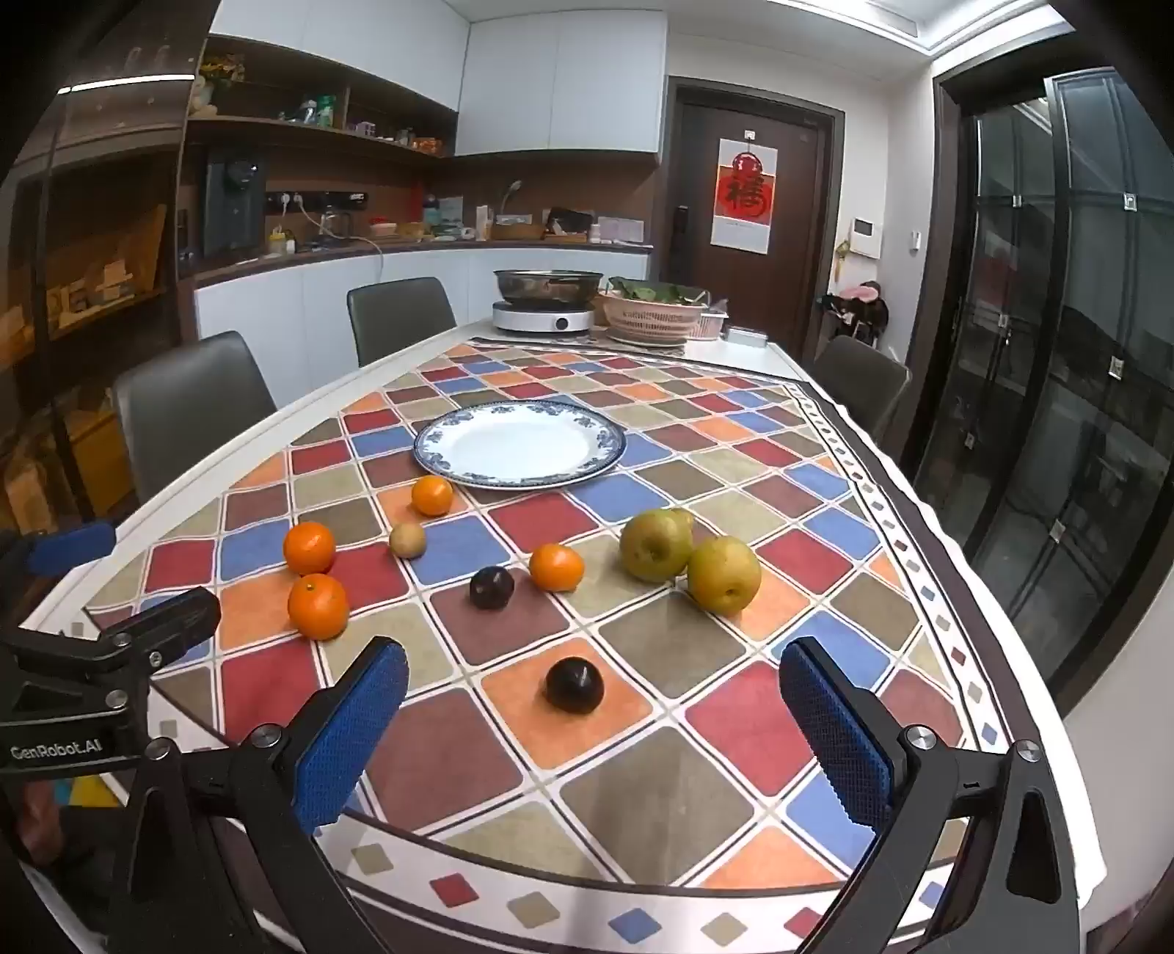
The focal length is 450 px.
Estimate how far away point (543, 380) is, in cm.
68.9
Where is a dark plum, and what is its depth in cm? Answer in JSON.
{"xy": [574, 685], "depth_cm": 20.7}
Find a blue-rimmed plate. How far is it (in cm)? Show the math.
Location: (470, 434)
Endpoints: (413, 453), (625, 438)
Span in pixels = sqrt((625 - 413)**2 + (453 - 438)**2) = 213 px
Actual span ~ 21.7 cm
Distance from the camera = focal length * actual span / span in pixels = 450 * 21.7 / 213 = 45.8 cm
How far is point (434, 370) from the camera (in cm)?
72.2
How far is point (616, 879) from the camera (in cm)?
14.0
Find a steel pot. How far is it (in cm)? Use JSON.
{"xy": [547, 285], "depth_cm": 90.4}
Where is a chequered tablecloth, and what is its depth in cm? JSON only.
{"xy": [661, 800], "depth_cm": 17.4}
